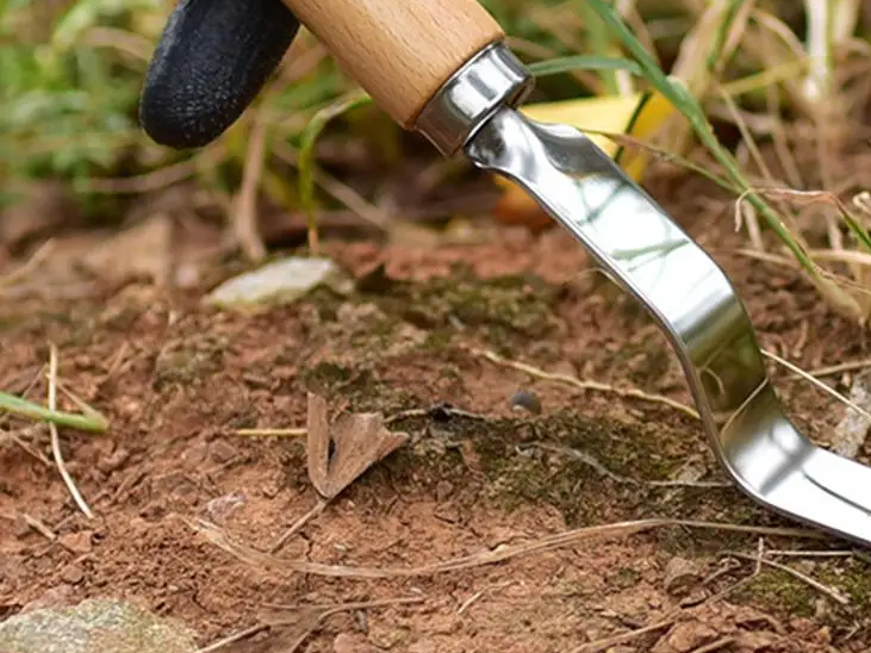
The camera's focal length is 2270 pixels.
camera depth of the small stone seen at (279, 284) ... 564 millimetres
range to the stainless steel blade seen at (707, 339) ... 460 millimetres
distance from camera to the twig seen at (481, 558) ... 452 millimetres
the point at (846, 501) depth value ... 457 millimetres
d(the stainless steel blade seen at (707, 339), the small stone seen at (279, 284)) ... 145 millimetres
